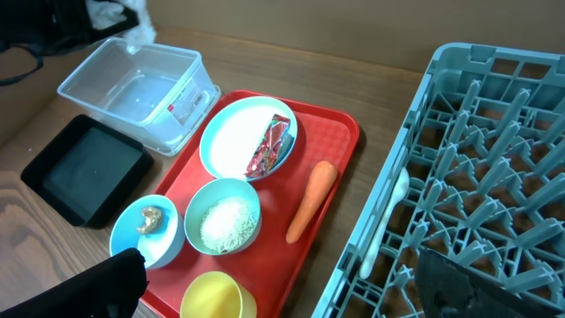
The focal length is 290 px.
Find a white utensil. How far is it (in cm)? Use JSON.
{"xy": [401, 185], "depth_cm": 37.4}
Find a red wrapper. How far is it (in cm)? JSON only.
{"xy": [266, 155], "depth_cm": 47.9}
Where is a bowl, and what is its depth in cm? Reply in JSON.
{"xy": [152, 247], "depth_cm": 46.5}
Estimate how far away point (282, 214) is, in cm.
44.0
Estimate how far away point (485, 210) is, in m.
0.32
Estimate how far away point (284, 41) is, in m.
0.64
